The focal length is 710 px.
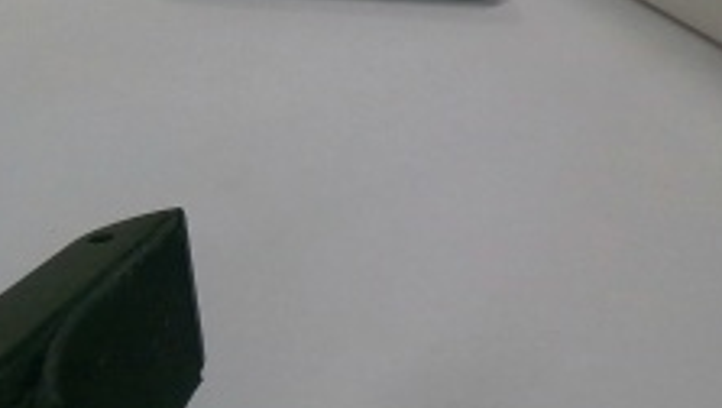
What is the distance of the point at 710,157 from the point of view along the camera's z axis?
276 mm

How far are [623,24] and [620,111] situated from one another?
3.28 inches

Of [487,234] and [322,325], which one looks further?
[487,234]

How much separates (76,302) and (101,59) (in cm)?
20.2

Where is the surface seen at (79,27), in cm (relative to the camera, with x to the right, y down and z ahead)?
(-9.9, -6.3, 27.0)

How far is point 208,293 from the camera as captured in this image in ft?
0.631

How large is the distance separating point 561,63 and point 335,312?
17.8cm

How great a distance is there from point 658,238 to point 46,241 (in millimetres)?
189

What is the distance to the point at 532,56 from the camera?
0.309 meters

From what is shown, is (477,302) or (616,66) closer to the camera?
(477,302)

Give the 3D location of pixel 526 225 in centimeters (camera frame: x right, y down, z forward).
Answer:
(5.5, 0.7, 22.9)

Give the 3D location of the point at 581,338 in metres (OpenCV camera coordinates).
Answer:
(0.064, 0.039, 0.197)

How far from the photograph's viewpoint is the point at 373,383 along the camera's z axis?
0.586 ft

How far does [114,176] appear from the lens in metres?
0.219

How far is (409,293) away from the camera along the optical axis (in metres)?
0.202

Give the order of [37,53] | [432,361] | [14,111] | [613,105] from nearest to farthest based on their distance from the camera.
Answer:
[432,361] → [14,111] → [37,53] → [613,105]

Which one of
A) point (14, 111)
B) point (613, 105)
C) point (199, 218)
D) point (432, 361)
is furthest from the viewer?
point (613, 105)

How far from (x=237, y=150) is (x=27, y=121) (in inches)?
2.42

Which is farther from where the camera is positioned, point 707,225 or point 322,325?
point 707,225

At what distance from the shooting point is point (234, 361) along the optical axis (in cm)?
17.9

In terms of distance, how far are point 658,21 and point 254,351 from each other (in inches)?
11.36

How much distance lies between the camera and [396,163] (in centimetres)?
24.2

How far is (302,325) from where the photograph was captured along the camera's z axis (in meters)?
0.189
